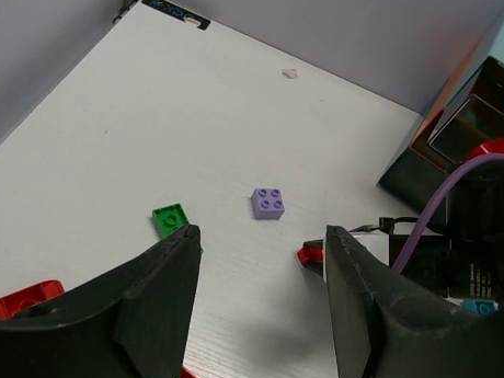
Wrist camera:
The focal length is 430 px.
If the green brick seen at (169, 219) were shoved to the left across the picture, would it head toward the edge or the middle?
The edge
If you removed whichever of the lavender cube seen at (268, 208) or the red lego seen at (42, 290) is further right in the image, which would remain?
The red lego
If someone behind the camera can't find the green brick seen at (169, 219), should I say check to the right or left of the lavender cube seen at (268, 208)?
Left
